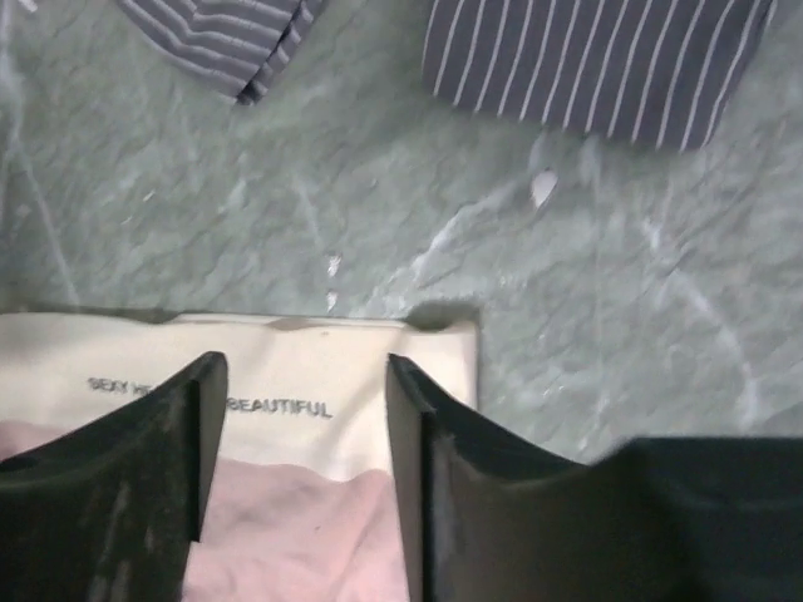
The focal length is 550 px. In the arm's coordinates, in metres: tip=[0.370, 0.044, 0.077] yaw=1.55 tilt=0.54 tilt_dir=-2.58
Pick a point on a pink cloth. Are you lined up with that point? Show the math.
Pink cloth: pixel (297, 544)
Going straight down, the gripper lands at: (368, 280)
Offset right in the image: about -0.034 m
Offset up in the image: about -0.153 m
Image right, in the arm's axes = (cos(yaw), sin(yaw)) = (cos(1.55), sin(1.55)) = (0.021, 1.000)
Image up, in the arm's axes = (-sin(yaw), cos(yaw)) = (-1.000, 0.021)
Move = offset right * image right + offset up * image up = -0.034 * (0.021, 1.000) + (-0.153) * (-1.000, 0.021) = (0.152, -0.037) m
New position = tip + move = (0.370, 0.044) + (0.152, -0.037) = (0.522, 0.007) m
Distance to move = sqrt(0.152^2 + (-0.037)^2) = 0.156 m
Lined up (within 0.02 m)? 0.156 >= 0.02, so no
